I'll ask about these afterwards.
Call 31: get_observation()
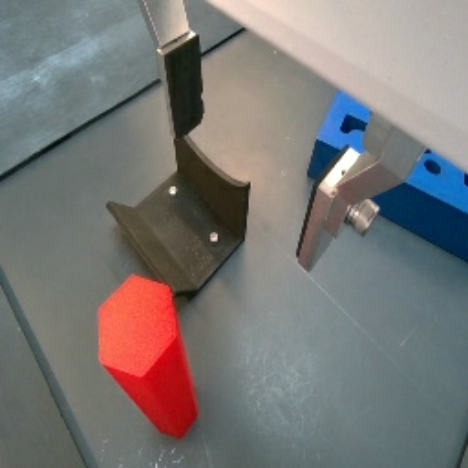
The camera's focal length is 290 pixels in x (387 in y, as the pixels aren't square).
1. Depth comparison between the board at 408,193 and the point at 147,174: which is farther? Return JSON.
{"result": "point at 147,174"}
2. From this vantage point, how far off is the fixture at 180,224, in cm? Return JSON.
{"result_cm": 34.3}
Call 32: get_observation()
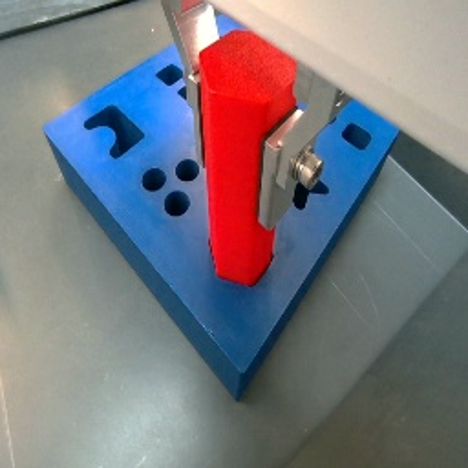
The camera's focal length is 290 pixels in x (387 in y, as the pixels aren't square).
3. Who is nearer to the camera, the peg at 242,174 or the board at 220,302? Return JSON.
{"result": "peg"}
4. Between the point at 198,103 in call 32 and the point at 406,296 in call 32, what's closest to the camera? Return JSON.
{"result": "point at 198,103 in call 32"}
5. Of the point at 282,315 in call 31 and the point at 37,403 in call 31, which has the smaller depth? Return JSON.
{"result": "point at 37,403 in call 31"}
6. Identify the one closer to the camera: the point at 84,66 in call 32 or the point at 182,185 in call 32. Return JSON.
{"result": "point at 182,185 in call 32"}
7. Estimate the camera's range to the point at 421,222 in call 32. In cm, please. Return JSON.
{"result_cm": 27.3}
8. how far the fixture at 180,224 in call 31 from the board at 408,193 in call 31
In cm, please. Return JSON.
{"result_cm": 26.8}
